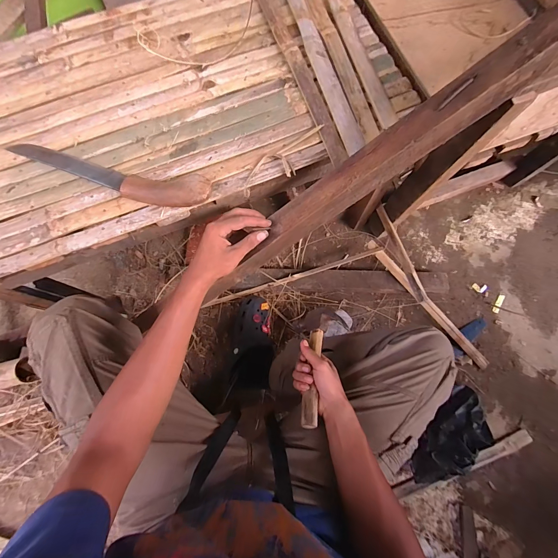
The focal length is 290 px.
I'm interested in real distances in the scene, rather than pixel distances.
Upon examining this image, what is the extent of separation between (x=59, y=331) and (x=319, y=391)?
1.385 feet

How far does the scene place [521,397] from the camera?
775mm

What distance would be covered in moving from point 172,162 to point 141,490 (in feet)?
1.666

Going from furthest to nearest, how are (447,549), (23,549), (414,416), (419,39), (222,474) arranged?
(447,549) > (419,39) > (414,416) > (222,474) > (23,549)

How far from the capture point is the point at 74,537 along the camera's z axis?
25.3 cm

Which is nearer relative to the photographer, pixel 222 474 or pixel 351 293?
pixel 222 474

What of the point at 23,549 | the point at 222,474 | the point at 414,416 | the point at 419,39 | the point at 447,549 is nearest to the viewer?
the point at 23,549

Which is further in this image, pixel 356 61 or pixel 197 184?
pixel 356 61

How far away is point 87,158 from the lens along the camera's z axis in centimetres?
48.8

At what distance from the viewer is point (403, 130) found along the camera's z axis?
39.1 centimetres

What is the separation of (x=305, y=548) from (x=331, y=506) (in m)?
0.129

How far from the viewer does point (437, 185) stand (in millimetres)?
605

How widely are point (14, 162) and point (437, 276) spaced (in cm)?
97.0

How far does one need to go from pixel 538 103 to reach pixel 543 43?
336mm

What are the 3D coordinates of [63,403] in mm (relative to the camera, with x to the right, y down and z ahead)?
(-314, 182, 430)

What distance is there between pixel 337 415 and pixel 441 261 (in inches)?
24.60

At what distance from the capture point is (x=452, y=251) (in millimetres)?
886

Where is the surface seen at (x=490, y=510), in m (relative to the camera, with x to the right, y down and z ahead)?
(0.510, 0.560, 0.711)

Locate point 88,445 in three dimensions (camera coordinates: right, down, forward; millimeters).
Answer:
(-210, 183, 324)

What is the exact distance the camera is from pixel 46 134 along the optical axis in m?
0.504

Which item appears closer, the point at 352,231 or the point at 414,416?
the point at 414,416

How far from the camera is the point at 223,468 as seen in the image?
440mm

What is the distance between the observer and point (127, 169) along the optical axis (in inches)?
19.11
